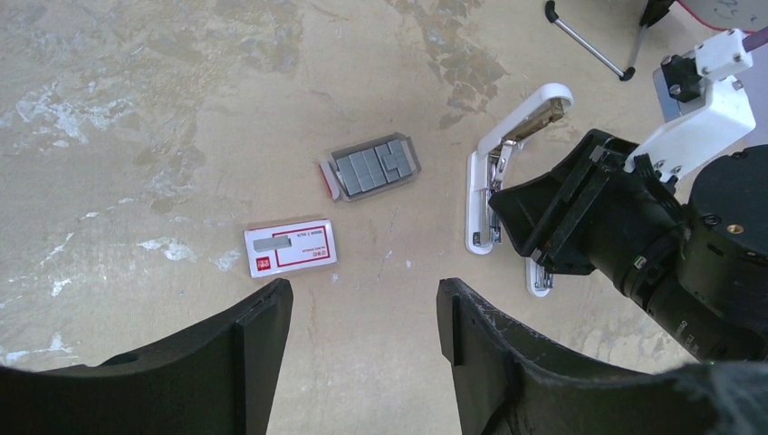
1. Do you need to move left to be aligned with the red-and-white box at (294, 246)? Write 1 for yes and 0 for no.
1
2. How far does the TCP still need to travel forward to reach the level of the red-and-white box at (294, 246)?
11.2 centimeters
